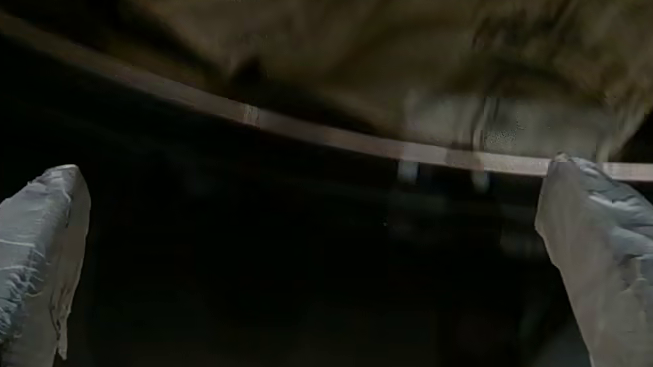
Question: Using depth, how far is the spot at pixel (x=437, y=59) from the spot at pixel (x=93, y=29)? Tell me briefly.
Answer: Looks like 0.111 meters.

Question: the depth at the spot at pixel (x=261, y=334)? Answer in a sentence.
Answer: It's 0.204 meters away.

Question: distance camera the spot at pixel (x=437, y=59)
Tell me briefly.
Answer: Close to 0.219 meters.

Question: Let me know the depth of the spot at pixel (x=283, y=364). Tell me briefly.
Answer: Around 0.203 meters.

